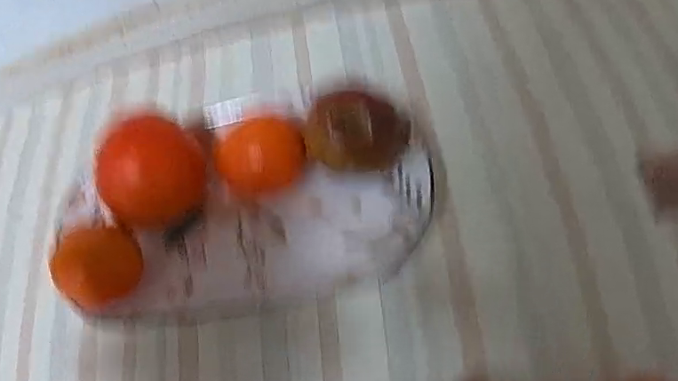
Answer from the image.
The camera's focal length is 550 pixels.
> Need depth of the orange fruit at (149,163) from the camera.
I'd estimate 345 millimeters.
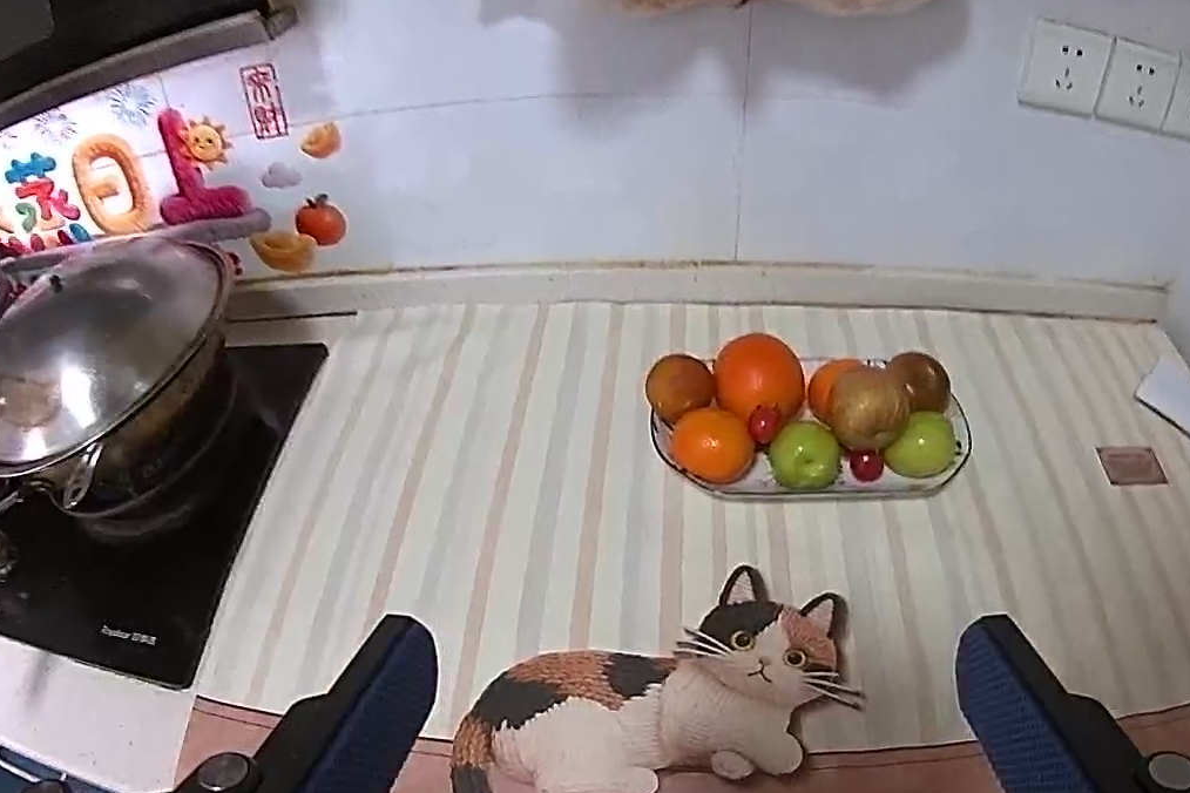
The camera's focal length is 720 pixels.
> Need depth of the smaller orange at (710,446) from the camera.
I'd estimate 553 millimeters.
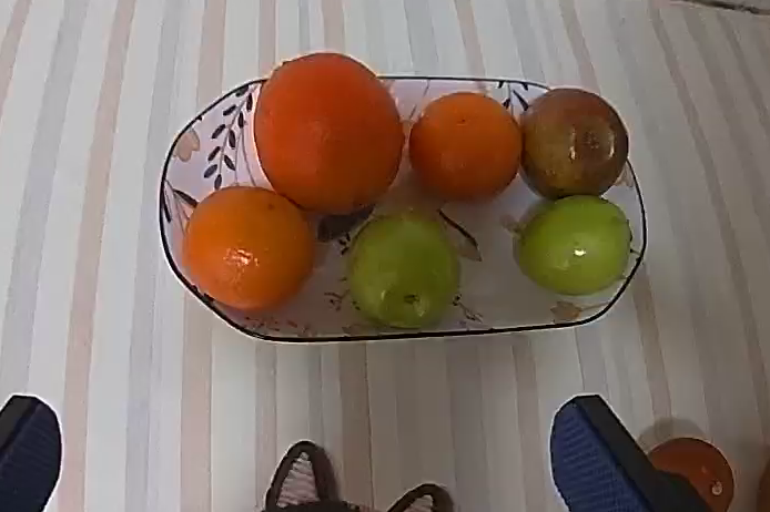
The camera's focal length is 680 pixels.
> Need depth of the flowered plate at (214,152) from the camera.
I'd estimate 389 millimeters.
